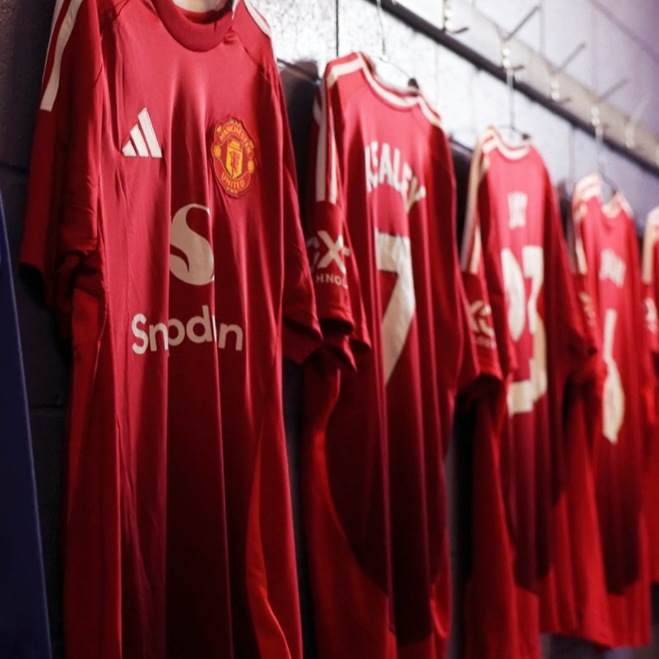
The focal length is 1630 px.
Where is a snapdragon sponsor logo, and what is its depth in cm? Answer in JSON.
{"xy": [195, 274], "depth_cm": 145.3}
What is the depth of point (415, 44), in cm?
197.5
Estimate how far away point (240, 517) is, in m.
1.489
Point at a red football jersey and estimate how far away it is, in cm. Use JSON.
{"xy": [380, 400], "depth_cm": 168.7}
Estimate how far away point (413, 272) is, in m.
1.803
